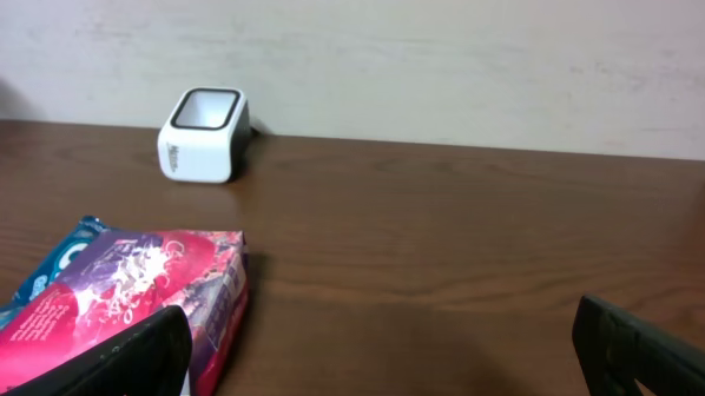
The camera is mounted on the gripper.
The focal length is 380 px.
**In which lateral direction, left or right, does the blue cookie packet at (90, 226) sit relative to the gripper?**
left

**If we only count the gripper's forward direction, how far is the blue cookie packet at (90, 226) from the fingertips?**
22.2 centimeters

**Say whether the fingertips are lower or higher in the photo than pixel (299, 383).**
higher

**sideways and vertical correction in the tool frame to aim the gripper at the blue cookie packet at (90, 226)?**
25.4 centimeters left / 9.3 centimeters down

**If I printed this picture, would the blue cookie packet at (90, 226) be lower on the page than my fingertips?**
no

